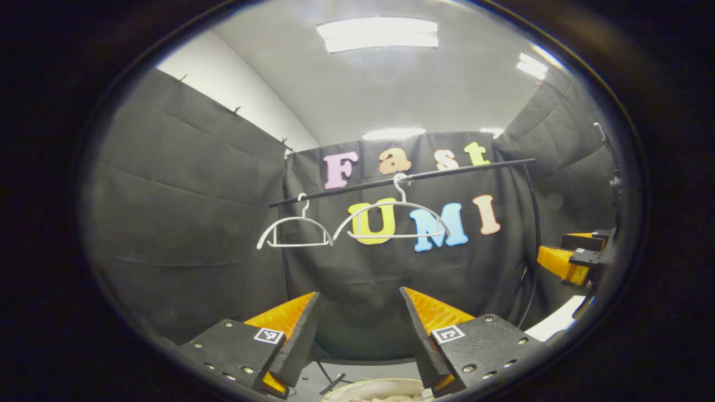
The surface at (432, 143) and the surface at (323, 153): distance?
About 0.91 m

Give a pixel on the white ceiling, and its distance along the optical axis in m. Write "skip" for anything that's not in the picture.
(391, 84), 2.09 m

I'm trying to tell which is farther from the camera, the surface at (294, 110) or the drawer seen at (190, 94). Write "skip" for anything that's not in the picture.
skip

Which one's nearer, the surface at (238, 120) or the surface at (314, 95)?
The surface at (238, 120)

